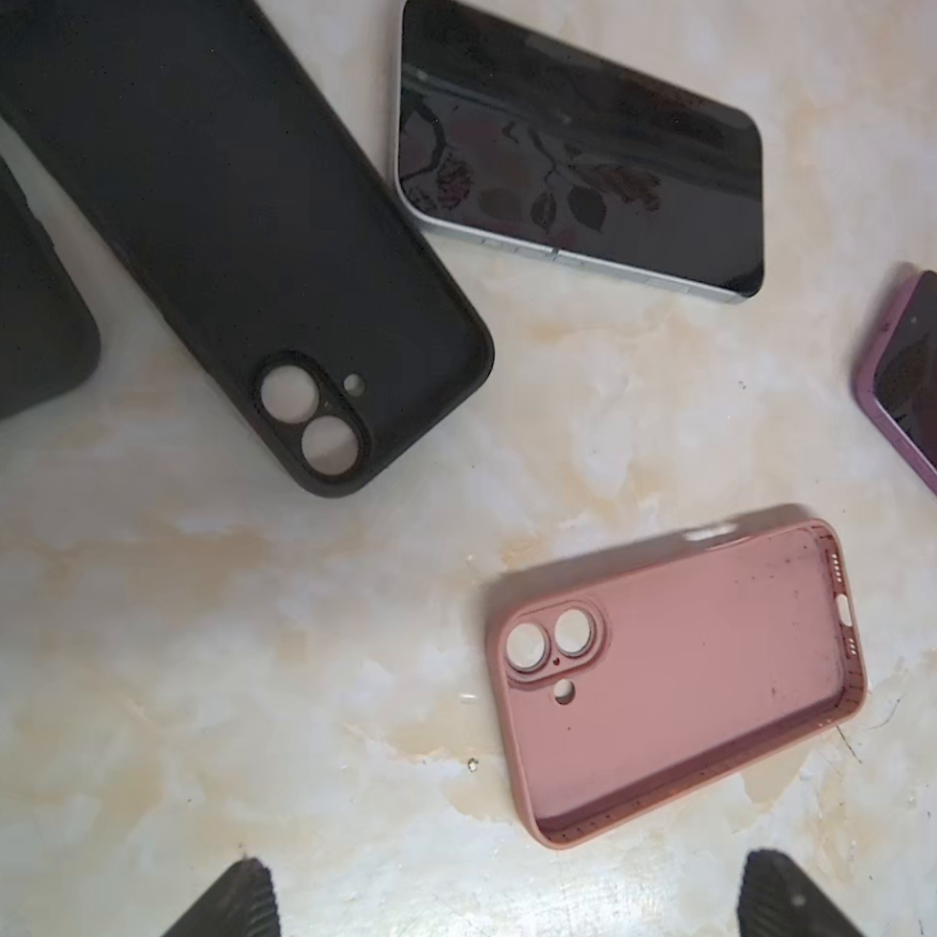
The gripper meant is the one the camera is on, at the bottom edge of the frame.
Right now, the black case at pixel (x=151, y=87) is 21.0 centimetres from the gripper tips.
Right now, the pink phone case at pixel (x=719, y=667) is 16.4 centimetres from the gripper tips.
